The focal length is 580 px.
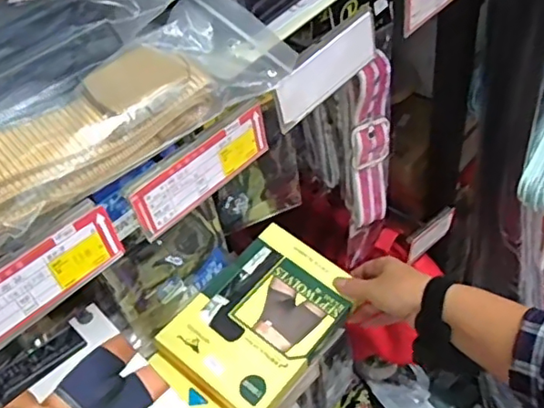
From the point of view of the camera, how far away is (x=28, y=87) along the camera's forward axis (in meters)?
0.340

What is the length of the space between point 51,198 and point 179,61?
0.107 metres

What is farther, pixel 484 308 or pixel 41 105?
pixel 484 308

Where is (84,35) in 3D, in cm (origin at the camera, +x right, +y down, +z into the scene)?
(-10.4, -9.5, 33.6)

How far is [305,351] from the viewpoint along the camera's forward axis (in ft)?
1.874

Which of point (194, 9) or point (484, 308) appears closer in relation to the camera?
point (194, 9)

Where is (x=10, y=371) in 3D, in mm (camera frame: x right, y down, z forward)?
(-215, 139, 501)

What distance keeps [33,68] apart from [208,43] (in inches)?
4.08

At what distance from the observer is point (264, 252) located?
63.8cm

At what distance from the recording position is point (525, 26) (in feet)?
1.785

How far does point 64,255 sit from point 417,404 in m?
0.871

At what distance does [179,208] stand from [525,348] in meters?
0.287

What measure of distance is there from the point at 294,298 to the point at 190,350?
0.381 ft

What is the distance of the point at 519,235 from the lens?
680 mm

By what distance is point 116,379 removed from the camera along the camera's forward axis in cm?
48.7

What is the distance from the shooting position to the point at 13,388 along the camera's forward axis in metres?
0.489

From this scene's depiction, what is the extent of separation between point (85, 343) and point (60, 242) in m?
0.236

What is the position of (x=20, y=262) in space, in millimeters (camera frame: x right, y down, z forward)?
(-121, 28, 293)

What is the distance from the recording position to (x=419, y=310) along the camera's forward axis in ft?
1.727

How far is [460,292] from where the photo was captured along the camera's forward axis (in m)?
0.505
